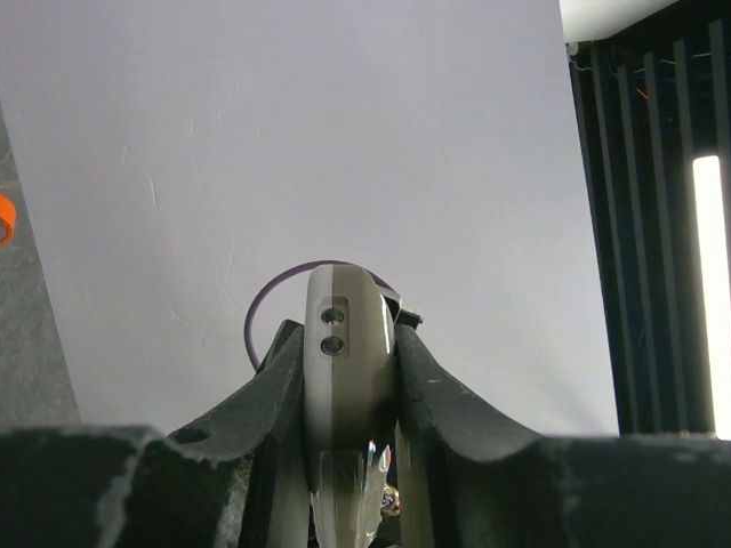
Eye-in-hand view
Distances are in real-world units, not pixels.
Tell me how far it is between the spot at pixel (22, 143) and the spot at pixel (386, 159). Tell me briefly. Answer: Looks like 21.4 in.
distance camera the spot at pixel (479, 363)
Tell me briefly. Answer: That's 35.3 in.
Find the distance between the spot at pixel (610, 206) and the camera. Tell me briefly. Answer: I'd say 96.4 in.
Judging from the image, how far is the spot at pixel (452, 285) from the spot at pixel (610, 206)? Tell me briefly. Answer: Roughly 76.1 in.
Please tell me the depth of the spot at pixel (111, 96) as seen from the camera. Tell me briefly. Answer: That's 28.7 in.
